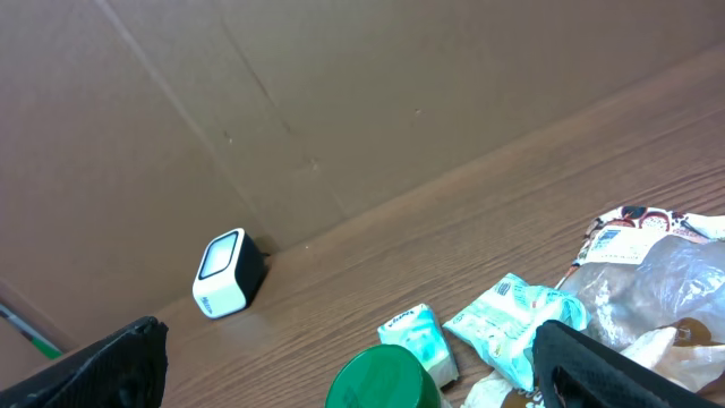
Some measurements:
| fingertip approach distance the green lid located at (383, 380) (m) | 0.082 |
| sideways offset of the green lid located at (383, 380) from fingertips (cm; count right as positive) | 1.4 |
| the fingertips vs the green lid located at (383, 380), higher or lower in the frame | higher |
